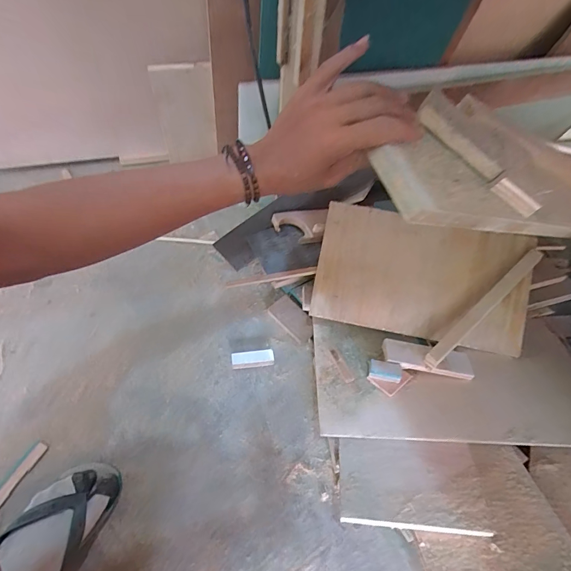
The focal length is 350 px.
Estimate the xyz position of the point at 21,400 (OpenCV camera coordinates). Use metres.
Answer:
(-0.502, 0.218, 0.640)

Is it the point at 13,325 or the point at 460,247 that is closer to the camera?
the point at 460,247

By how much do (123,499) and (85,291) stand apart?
0.45 meters

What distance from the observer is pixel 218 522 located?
519mm

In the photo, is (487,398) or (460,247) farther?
(460,247)

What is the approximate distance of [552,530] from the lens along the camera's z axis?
449 mm

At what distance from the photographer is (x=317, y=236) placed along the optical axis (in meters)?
0.70

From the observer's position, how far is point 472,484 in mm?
473

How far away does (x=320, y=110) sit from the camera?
0.30 meters

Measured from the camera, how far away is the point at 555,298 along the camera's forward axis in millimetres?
792

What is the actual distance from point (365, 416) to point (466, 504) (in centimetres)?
16.4

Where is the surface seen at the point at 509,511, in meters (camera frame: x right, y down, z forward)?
(0.297, 0.300, 0.464)

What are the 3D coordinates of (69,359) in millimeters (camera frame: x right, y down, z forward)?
(-440, 151, 689)

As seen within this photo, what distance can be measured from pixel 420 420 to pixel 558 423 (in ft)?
0.63

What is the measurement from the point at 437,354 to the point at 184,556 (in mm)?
494

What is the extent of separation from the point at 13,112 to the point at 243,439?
105.5 centimetres

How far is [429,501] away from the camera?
459 millimetres

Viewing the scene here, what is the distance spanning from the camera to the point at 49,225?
0.28 metres

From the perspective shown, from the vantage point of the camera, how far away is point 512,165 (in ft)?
1.18

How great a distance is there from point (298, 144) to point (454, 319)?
1.564ft

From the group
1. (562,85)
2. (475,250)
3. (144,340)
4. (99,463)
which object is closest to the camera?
(99,463)

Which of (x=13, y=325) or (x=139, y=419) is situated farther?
(x=13, y=325)

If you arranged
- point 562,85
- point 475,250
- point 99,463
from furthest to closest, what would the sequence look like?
point 562,85 > point 475,250 > point 99,463
